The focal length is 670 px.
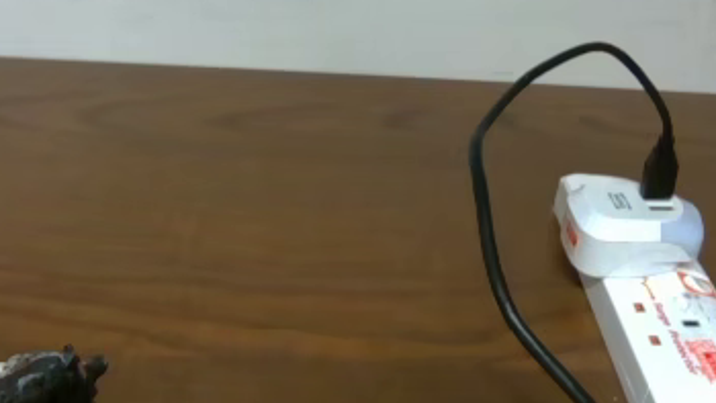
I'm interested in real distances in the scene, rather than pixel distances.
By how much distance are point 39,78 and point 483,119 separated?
39.1cm

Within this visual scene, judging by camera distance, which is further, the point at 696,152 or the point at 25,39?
the point at 25,39

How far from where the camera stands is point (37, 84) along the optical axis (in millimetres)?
589

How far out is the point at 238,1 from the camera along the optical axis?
593mm

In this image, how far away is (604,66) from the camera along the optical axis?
612mm

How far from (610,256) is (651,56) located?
0.34m

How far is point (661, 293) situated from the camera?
333 millimetres

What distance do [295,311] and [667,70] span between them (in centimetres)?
45.3

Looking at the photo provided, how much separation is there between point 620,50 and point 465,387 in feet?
1.28

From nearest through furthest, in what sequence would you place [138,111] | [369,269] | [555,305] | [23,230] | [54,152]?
[555,305] → [369,269] → [23,230] → [54,152] → [138,111]

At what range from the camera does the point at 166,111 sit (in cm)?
55.4

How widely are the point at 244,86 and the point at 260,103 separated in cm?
3.8

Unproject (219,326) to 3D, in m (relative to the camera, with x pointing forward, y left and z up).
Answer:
(0.350, 0.070, -0.064)

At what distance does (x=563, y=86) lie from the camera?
619 millimetres

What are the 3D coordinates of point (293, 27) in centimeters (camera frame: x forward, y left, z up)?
(60.4, 5.7, 15.9)

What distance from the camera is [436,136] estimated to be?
52.8 centimetres

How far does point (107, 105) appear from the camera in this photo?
0.56 meters

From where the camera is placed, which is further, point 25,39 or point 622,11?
point 25,39

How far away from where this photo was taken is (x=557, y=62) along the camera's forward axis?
607mm

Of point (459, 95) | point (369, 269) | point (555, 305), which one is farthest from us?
point (459, 95)

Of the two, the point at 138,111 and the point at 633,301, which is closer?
the point at 633,301

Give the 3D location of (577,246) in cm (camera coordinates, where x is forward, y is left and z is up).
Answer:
(34.9, -11.8, -2.4)

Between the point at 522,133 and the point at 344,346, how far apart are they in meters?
0.27
